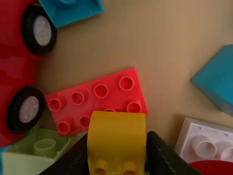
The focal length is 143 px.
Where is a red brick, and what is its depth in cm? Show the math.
Pixel: (101, 90)
Edges: (52, 116), (141, 90)
Span in pixels = sqrt((141 - 52)**2 + (116 - 90)**2) = 93 px
True span ~ 6.2 cm
Depth = focal length * true span / span in pixels = 143 * 6.2 / 93 = 9.5 cm
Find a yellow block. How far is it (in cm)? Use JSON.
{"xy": [117, 136], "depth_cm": 7.7}
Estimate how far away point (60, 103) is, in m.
0.090
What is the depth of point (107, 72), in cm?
10.0
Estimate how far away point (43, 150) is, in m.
0.086
